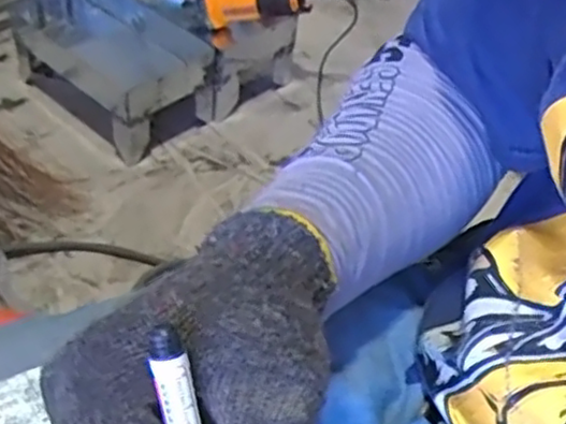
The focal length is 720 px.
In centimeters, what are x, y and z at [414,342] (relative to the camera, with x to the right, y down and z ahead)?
(6.8, 6.8, 37.7)

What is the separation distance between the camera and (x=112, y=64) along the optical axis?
1.534 metres

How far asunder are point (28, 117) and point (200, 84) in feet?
1.174

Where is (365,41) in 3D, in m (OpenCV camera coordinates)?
(0.196, -0.408, 1.764)

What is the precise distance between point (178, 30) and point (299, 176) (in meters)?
1.185

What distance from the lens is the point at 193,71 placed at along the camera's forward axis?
133.0 centimetres

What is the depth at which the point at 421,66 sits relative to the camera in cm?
38.9

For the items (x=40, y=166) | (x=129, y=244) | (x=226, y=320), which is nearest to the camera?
(x=226, y=320)

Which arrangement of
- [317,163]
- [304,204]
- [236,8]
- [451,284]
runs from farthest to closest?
[236,8] > [451,284] > [317,163] > [304,204]

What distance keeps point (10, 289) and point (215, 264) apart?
2.981 ft

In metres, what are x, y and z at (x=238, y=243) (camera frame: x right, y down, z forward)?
(-0.017, 0.012, 0.273)

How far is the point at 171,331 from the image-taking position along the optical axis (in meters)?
0.213

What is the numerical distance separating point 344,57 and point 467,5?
4.358 feet

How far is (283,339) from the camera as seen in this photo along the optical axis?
22.9cm

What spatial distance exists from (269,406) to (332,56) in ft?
4.834

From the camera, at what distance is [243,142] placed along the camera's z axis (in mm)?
1414

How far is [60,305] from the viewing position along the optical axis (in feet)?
3.619

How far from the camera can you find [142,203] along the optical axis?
1269mm

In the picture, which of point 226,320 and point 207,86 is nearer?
point 226,320

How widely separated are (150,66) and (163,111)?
279mm

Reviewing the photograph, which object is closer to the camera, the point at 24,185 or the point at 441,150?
the point at 441,150

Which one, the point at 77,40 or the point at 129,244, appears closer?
the point at 129,244

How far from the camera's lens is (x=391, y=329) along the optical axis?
1.245 ft
